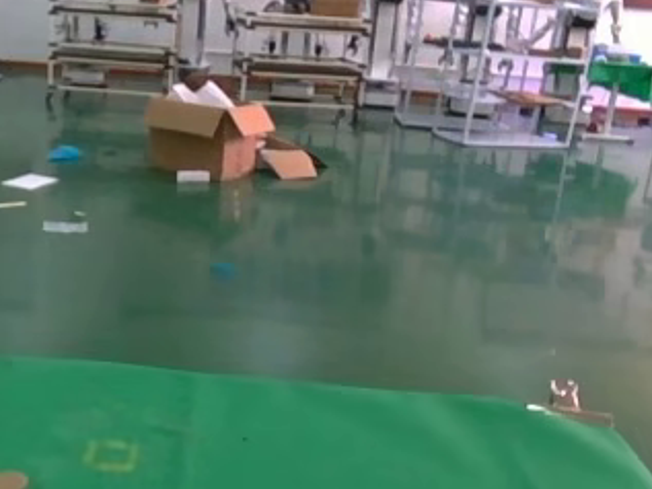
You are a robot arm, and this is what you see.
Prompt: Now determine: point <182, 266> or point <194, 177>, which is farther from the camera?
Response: Point <194, 177>

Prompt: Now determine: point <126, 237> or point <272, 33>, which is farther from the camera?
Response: Point <272, 33>

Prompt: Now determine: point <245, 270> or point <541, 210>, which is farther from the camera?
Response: Point <541, 210>

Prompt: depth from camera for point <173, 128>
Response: 4.44 metres

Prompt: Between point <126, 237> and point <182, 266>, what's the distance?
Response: 0.41 metres

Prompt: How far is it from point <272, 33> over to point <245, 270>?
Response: 4.02 metres

